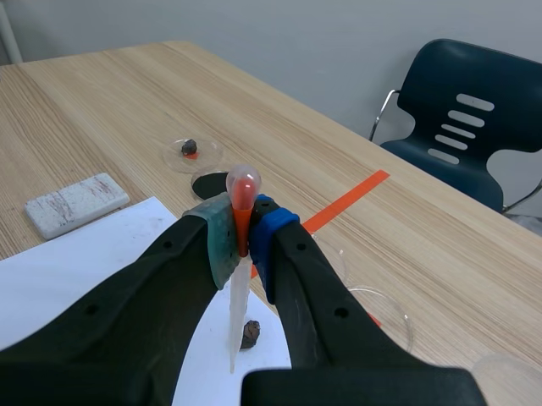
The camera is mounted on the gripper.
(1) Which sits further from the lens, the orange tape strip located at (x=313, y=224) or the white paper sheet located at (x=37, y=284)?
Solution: the orange tape strip
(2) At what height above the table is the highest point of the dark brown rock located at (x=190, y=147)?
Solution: 0.021 m
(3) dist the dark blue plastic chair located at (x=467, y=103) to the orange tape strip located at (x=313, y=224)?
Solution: 0.870 m
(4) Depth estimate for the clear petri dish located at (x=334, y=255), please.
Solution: 0.408 m
